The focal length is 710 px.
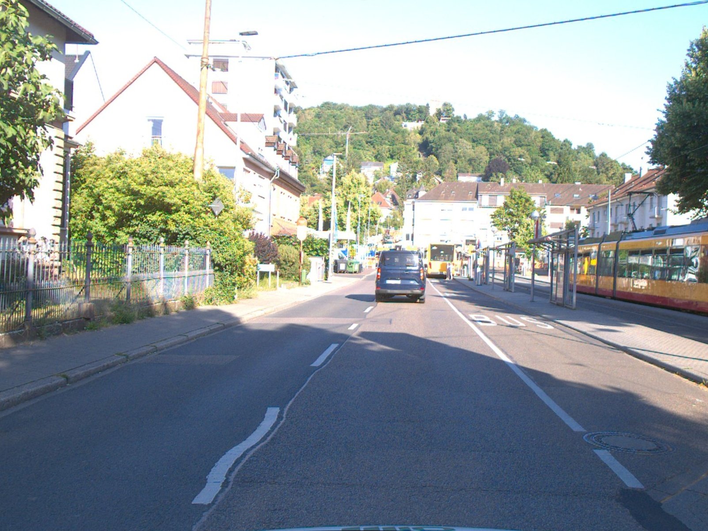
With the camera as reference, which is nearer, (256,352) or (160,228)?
(256,352)

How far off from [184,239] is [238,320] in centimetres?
573

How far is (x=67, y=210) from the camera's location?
22549 millimetres

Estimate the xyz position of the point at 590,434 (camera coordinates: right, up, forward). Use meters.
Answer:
(2.21, -1.50, 6.66)

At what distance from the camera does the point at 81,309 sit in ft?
43.6

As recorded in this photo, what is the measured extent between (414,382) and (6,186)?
21.6 feet

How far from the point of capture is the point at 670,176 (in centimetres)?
3773

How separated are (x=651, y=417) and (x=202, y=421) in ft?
15.2

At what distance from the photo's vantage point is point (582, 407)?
7.95m

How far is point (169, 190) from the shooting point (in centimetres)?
2179

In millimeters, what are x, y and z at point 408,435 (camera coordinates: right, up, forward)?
(495, -1475, 6503)

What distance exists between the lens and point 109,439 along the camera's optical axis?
6.45 metres

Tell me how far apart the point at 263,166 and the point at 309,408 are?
41.3 meters

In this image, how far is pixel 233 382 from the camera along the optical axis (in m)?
9.25

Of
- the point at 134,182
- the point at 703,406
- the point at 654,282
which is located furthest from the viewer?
the point at 654,282

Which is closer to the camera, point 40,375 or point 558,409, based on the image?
point 558,409

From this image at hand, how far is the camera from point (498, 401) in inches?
325

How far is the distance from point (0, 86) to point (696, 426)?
32.7 feet

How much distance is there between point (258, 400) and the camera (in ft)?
27.0

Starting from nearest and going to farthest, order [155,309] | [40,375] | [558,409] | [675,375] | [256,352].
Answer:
[558,409] → [40,375] → [675,375] → [256,352] → [155,309]

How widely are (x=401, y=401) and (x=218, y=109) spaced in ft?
152

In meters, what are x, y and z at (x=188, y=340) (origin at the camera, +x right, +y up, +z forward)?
(-3.23, -1.40, 14.02)
